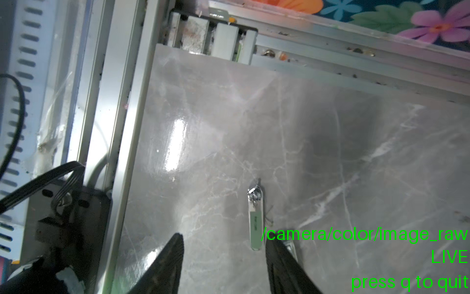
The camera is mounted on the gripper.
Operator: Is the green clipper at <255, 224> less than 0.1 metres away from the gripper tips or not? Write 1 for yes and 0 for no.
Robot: 1
